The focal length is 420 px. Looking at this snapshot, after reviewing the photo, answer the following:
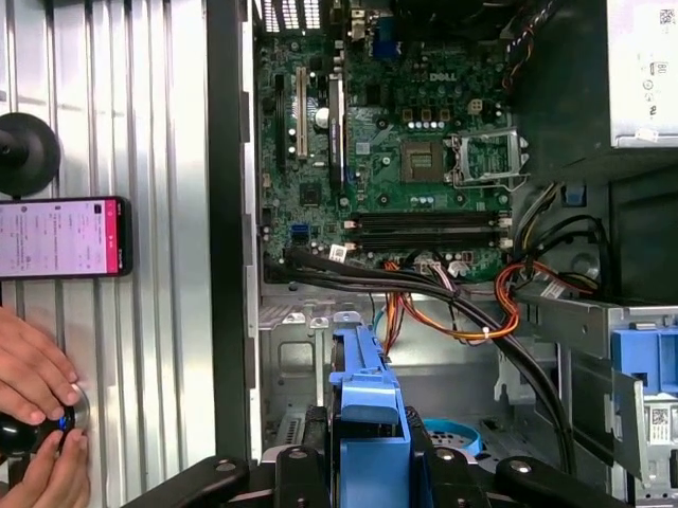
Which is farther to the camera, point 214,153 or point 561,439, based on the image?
point 561,439

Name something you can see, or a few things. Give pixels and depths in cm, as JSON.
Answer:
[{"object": "phone", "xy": [63, 238], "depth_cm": 41.0}]

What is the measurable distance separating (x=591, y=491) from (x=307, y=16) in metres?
0.40

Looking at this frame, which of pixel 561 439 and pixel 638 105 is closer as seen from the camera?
pixel 638 105

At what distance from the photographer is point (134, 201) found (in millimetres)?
424

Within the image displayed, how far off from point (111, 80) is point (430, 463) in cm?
47.0

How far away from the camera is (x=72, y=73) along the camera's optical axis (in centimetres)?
42.3

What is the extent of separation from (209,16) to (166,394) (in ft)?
1.14

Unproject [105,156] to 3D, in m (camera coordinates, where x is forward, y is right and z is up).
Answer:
(0.423, -0.238, 0.105)

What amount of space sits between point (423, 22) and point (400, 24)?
0.02 metres

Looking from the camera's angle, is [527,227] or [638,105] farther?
[527,227]

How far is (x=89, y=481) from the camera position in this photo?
1.374ft

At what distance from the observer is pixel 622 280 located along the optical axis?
403 millimetres

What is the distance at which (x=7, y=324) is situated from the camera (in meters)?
0.40

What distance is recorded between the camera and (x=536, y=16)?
362 mm

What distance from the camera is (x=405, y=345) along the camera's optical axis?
42.7 centimetres

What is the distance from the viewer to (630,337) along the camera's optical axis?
25.7cm

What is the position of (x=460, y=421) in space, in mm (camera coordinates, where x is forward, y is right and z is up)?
(426, 124, -167)
